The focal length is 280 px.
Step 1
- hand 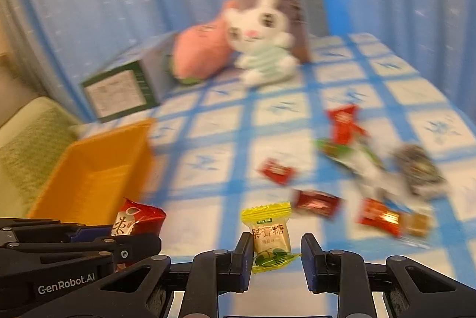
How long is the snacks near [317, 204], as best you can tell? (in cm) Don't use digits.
Five centimetres.
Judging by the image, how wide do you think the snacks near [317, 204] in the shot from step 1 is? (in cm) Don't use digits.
Three centimetres.
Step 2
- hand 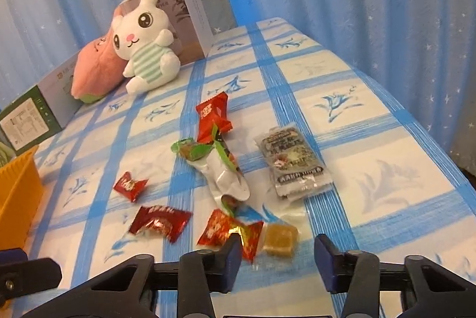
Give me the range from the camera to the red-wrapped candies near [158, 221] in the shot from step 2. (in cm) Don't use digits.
Twenty-two centimetres.
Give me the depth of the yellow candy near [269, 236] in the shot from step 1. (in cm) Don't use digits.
Fifteen centimetres.
